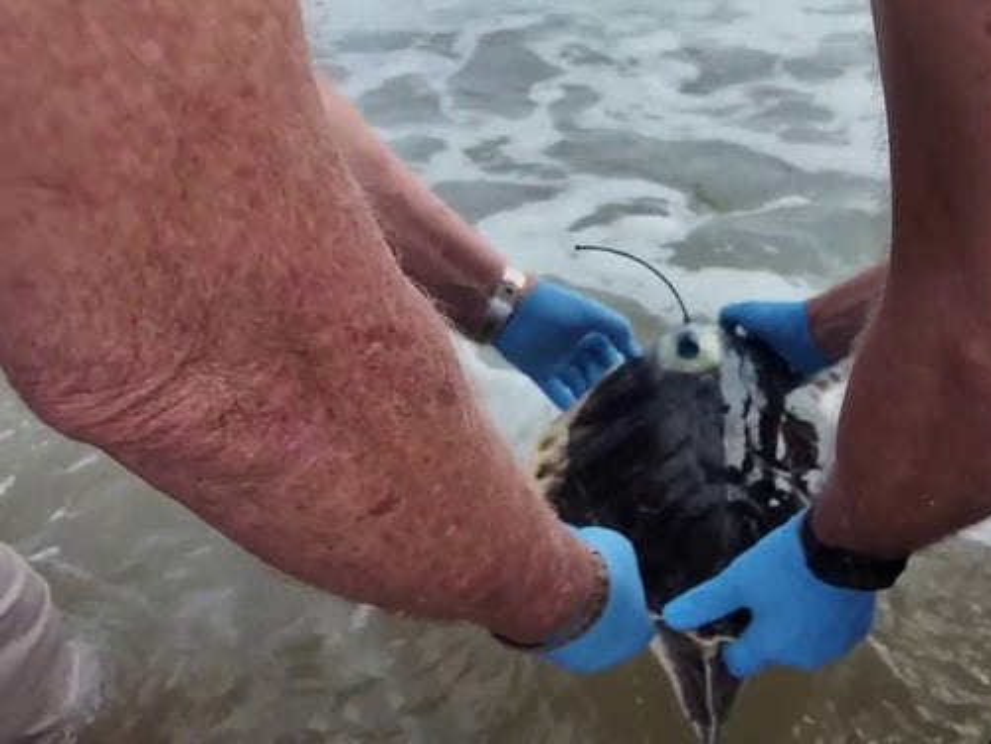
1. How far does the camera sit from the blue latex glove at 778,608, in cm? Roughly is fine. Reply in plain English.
I'd estimate 164 cm.
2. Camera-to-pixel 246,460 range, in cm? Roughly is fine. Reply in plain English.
125 cm from the camera.
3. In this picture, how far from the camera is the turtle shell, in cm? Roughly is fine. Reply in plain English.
Maybe 182 cm.
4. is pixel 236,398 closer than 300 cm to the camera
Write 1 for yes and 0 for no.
1
